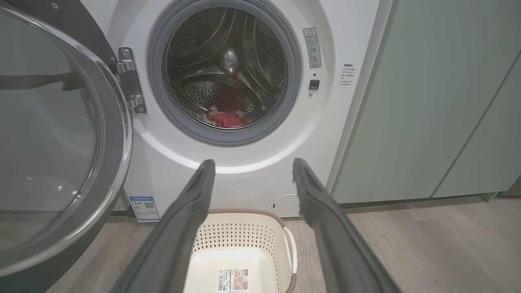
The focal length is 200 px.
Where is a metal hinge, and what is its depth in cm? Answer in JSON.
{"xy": [127, 76], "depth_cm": 40.1}
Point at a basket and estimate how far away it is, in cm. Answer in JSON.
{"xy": [243, 259], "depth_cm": 57.8}
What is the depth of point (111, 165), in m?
0.31
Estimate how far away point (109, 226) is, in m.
0.67
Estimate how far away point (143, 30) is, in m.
0.37
